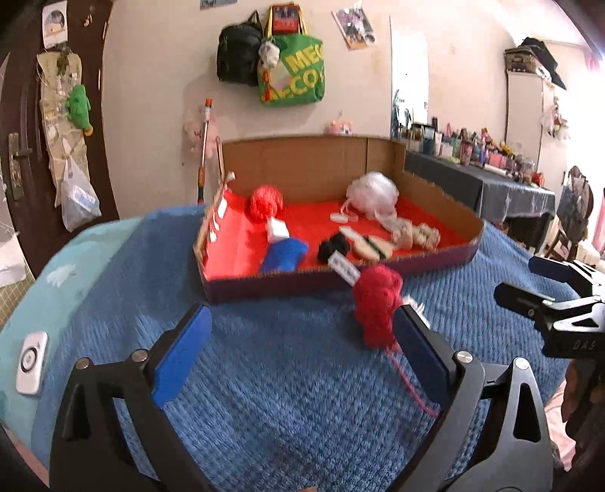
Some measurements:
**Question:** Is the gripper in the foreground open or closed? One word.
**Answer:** Open

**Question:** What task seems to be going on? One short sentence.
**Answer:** Yarn and other small items seem to be getting sorted into or out of a cardboard box.

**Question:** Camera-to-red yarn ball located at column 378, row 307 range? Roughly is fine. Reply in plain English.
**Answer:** By my estimate, the red yarn ball located at column 378, row 307 is 18 cm from the camera.

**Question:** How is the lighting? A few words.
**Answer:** Bright, slightly overexposed at right

